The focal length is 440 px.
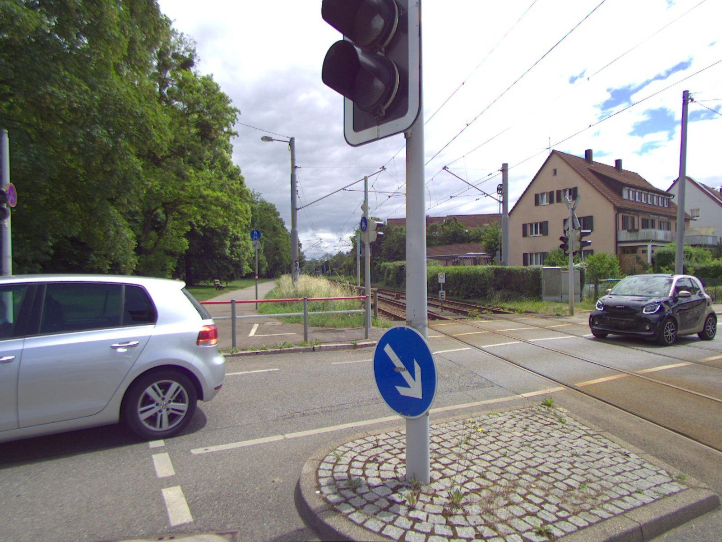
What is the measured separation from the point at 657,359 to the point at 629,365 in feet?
3.19

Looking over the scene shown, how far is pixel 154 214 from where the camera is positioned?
109ft

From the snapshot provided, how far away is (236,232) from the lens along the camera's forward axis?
127ft

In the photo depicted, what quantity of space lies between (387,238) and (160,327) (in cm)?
5474

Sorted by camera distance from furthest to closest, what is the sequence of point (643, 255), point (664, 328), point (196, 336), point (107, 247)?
point (643, 255), point (107, 247), point (664, 328), point (196, 336)

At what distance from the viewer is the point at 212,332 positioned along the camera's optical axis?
4278 mm

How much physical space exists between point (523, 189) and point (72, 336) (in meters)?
46.2

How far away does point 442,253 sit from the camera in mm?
44547

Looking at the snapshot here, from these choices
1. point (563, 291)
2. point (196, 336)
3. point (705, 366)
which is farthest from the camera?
point (563, 291)

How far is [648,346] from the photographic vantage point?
30.5 feet

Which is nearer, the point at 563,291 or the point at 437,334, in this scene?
the point at 437,334

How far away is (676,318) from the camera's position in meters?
10.4

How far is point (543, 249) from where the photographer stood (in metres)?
39.4

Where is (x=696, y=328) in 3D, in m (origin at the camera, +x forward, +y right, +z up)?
(10.92, 7.99, -1.31)

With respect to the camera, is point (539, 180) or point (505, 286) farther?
point (539, 180)

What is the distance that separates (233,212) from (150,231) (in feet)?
17.7

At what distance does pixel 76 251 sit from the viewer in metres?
27.2

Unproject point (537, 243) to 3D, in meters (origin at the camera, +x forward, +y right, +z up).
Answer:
(44.08, 17.15, 2.56)

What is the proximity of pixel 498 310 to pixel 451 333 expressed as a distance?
8700 millimetres

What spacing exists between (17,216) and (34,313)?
9.60 metres

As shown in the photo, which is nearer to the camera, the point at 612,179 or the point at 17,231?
the point at 17,231

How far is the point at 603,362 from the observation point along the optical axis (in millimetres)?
7635

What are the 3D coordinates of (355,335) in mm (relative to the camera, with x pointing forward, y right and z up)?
(10125, -129, -1424)
